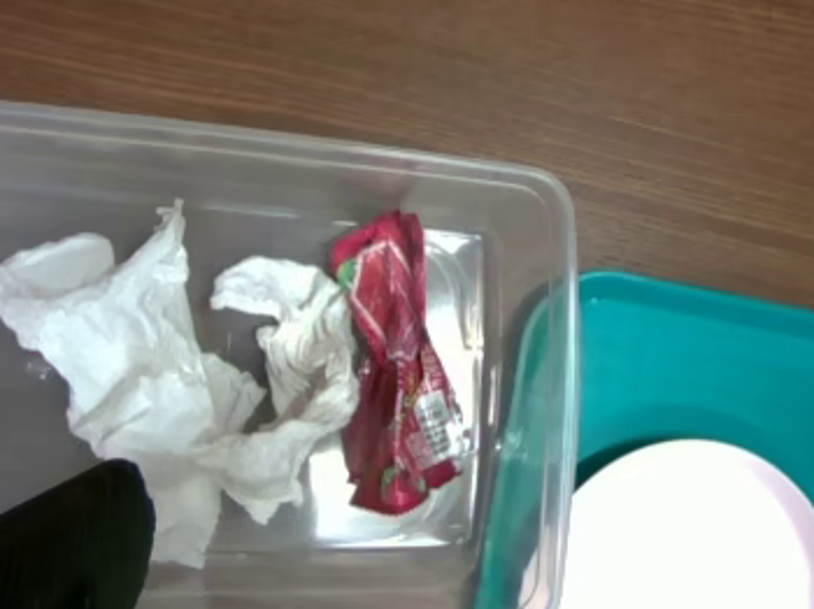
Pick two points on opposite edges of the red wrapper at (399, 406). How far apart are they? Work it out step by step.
Real size ≈ 13.1 cm
Edge pixels: (376, 221), (412, 507)
Apparent size = sqrt((412 - 376)^2 + (507 - 221)^2) = 288 px
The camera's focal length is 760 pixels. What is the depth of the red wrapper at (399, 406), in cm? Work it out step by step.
Depth = focal length * real size / apparent size = 760 * 13.1 / 288 = 34.6 cm
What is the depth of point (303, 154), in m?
0.296
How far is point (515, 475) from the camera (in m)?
0.378
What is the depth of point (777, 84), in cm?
48.2
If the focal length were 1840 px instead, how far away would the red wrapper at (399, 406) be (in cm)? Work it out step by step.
Depth = focal length * real size / apparent size = 1840 * 13.1 / 288 = 83.7 cm
